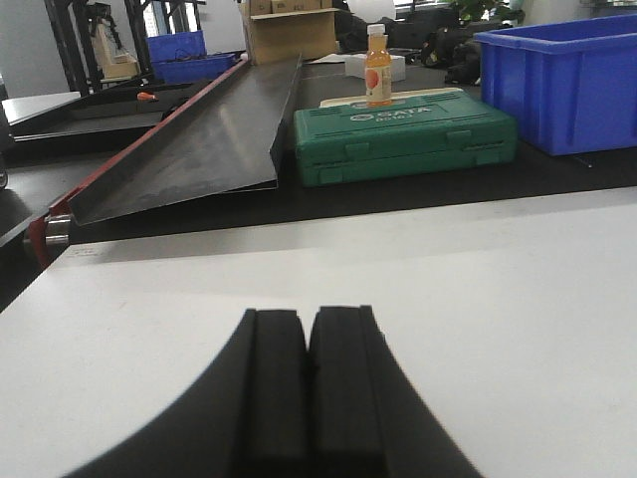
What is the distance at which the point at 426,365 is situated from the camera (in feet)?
1.42

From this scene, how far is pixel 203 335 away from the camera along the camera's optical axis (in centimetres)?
51.7

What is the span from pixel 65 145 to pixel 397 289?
1474mm

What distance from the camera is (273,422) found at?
0.265 feet

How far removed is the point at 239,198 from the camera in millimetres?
796

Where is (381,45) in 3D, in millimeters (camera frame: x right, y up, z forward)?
(178, 410, 1176)

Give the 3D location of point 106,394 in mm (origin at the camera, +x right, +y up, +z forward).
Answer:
(-180, -160, 446)

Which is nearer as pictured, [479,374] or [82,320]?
[479,374]

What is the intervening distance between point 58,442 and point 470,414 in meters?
0.33

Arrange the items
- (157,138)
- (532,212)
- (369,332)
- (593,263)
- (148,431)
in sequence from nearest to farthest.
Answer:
(148,431), (369,332), (593,263), (532,212), (157,138)

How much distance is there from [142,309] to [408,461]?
554 mm

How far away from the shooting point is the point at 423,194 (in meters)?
0.77

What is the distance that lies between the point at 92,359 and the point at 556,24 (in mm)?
1033

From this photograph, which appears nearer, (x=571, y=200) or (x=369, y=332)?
(x=369, y=332)

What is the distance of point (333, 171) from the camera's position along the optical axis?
0.77 metres

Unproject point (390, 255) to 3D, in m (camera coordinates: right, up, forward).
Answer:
(0.107, -0.049, 0.632)

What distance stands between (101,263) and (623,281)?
65.4 centimetres

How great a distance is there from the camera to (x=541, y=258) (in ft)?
1.91

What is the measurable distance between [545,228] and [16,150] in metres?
1.65

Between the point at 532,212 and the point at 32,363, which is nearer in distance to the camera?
the point at 32,363

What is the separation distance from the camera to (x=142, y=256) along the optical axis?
71.1 cm

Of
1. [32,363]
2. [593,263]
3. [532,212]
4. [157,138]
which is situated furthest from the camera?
[157,138]

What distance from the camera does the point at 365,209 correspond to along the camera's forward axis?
30.09 inches
